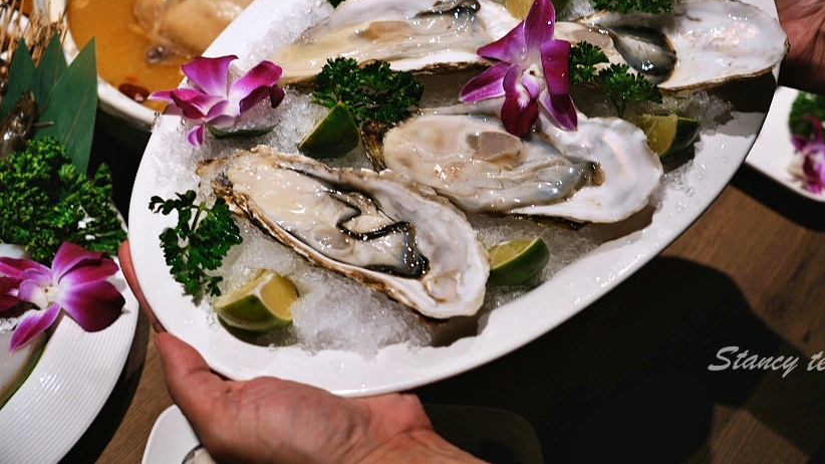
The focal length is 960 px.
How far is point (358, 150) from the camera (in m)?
0.486
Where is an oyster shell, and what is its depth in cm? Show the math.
Pixel: (359, 226)
Edges: (207, 162), (486, 282)
Apparent size = sqrt((486 - 207)^2 + (282 - 162)^2) = 304 px
Real size: about 14.6 cm
Distance = focal length * real size / apparent size = 960 * 14.6 / 304 = 46.1 cm
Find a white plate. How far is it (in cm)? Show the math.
Pixel: (511, 315)
Edges: (155, 305), (772, 14)
Apparent size = sqrt((772 - 155)^2 + (305 - 14)^2) = 682 px
Real size: about 32.7 cm
Distance = focal length * real size / apparent size = 960 * 32.7 / 682 = 46.0 cm
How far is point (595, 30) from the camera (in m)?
0.512
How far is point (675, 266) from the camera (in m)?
0.659
